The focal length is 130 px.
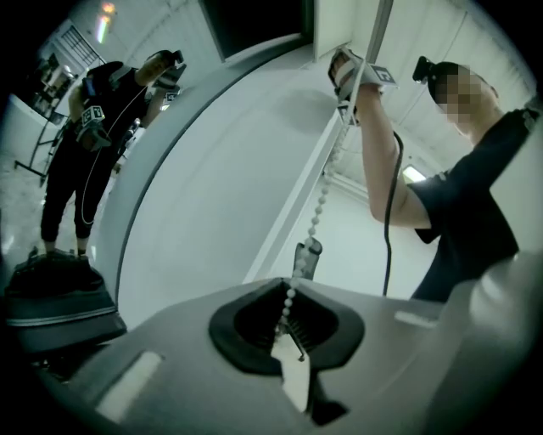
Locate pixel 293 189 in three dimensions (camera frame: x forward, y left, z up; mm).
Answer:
(204, -31, 42)

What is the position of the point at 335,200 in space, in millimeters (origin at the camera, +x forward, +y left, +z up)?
(2351, -1189, 300)

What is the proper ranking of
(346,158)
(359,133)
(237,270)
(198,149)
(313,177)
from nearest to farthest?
1. (237,270)
2. (198,149)
3. (313,177)
4. (359,133)
5. (346,158)

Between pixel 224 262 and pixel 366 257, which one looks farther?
pixel 366 257

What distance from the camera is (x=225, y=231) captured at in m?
0.191

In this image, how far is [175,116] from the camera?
285 mm

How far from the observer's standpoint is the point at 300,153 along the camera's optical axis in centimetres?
20.7

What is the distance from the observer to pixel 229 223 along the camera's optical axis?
193 mm

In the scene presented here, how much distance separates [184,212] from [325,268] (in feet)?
7.799

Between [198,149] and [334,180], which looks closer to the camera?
[198,149]

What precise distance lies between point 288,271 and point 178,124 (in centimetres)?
214.0

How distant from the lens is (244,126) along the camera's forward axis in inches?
9.08

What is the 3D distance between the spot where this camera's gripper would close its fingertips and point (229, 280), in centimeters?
11.2

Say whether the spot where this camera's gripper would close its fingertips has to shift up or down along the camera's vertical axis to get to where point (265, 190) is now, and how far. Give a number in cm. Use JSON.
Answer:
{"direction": "up", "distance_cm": 9.2}

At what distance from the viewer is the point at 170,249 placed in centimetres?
19.5

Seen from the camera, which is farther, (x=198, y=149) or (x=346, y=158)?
(x=346, y=158)

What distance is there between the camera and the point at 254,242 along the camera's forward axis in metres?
0.184

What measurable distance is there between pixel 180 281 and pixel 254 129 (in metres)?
0.319

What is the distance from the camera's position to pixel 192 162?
0.227 metres

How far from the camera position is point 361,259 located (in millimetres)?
2041

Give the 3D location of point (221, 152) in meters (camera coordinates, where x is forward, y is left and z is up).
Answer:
(0.221, 0.103, 0.121)

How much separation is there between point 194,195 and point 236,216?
3.69 inches

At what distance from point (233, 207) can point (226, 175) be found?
0.202 feet

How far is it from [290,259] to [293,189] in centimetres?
200.8

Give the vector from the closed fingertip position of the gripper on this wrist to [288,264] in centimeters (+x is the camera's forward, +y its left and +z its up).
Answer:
(189.3, -22.5, -75.2)

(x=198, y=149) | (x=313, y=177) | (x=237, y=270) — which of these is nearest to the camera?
(x=237, y=270)

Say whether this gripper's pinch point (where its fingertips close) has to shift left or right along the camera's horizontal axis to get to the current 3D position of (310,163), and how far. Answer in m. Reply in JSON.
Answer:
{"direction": "right", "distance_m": 0.059}
